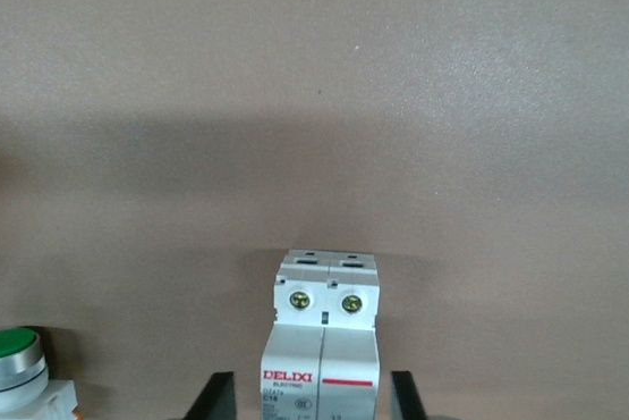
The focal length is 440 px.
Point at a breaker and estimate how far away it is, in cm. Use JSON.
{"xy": [321, 372], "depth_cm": 13.6}
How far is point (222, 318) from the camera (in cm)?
20.2
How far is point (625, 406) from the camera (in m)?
0.209
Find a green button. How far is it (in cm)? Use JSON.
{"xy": [9, 370], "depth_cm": 18.6}
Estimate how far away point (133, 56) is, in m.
0.173
